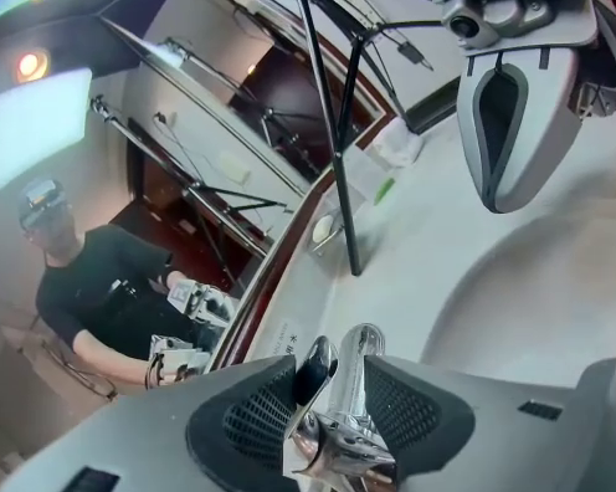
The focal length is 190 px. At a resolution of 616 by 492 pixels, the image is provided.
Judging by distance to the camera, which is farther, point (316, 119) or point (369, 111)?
point (316, 119)

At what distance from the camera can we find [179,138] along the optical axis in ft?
2.493

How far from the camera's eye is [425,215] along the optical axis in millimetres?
273

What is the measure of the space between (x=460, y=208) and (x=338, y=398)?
30.5 centimetres

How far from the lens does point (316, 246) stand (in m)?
0.314

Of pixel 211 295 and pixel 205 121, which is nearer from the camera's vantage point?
pixel 211 295

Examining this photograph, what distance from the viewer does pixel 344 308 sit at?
28.0cm

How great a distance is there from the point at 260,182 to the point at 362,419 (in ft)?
2.813

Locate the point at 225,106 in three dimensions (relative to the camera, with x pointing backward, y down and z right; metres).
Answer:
(-0.647, -0.559, -0.340)

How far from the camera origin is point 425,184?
32.9 cm

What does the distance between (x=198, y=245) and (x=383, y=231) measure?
158.9 centimetres

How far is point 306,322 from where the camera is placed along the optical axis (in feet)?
0.904

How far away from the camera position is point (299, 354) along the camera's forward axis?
244 millimetres

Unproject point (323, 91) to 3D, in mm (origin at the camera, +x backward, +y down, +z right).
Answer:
(-225, -218, 16)

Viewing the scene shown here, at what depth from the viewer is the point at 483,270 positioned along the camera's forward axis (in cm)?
14.4

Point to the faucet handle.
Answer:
(347, 449)

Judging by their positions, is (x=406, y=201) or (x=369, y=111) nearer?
(x=406, y=201)

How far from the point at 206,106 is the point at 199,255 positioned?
3.707 feet
